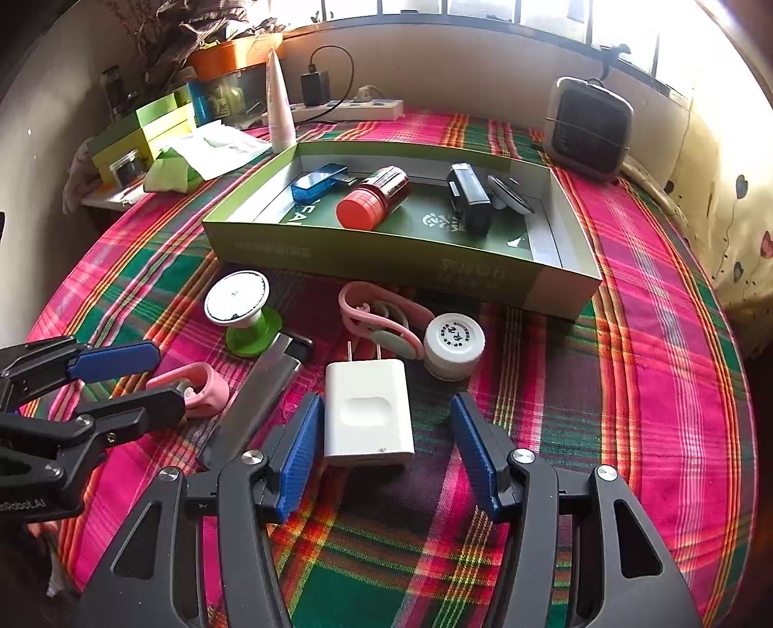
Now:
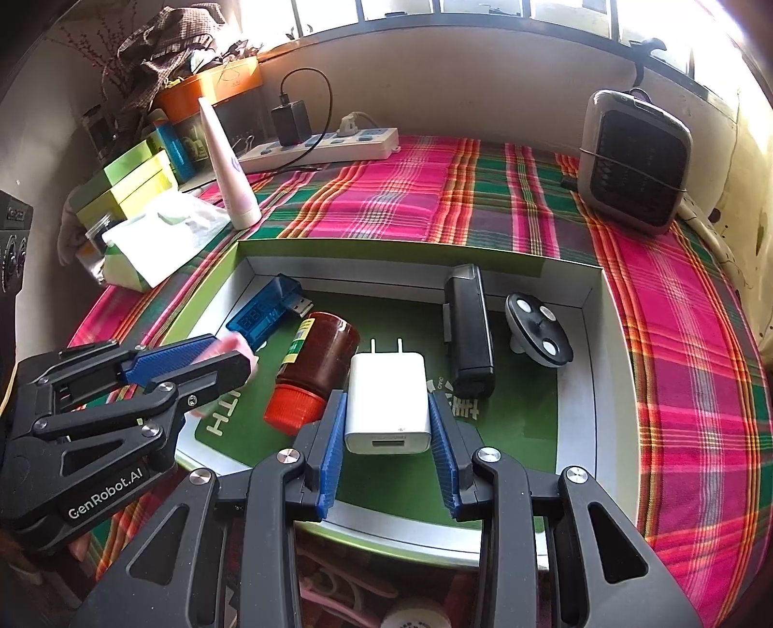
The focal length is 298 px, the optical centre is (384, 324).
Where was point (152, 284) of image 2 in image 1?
[203, 180]
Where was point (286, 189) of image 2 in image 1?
[313, 133]
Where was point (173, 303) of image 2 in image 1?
[224, 192]
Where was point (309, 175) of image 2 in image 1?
[331, 126]
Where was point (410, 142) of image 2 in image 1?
[412, 113]
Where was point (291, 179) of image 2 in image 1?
[316, 128]
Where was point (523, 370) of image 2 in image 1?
[502, 217]
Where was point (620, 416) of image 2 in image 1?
[570, 230]
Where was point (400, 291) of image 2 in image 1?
[416, 178]
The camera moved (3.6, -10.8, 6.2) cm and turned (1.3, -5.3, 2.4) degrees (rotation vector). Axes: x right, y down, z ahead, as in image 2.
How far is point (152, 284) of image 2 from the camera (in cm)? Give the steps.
Match in image 1: (203, 180)
Lens distortion: too large to triangulate
Depth by eye ≈ 20.9 cm
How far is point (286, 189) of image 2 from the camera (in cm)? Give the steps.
Match in image 1: (313, 133)
Lens distortion: too large to triangulate
Depth by eye ≈ 32.1 cm
